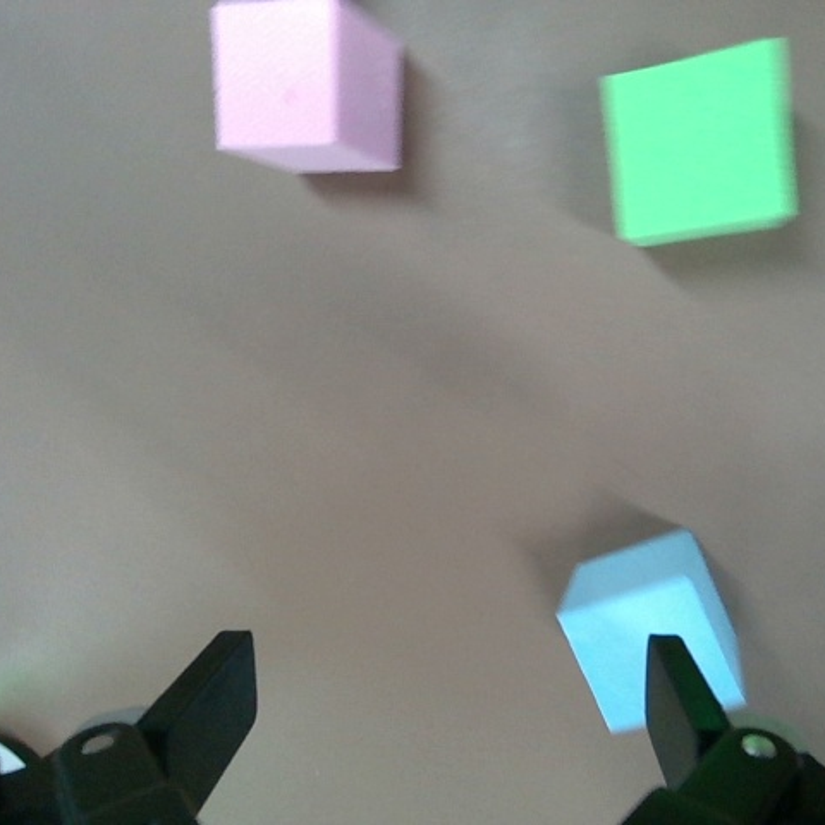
### Would a hand coming straight in from the left edge of the frame pass the pink block at [303, 81]'s horizontal position before reaching the green block at [702, 140]'s?
yes

### Of the two ends of the x-interval covering the pink block at [303, 81] and the green block at [702, 140], which, left or right, is set by the pink block at [303, 81]?
left

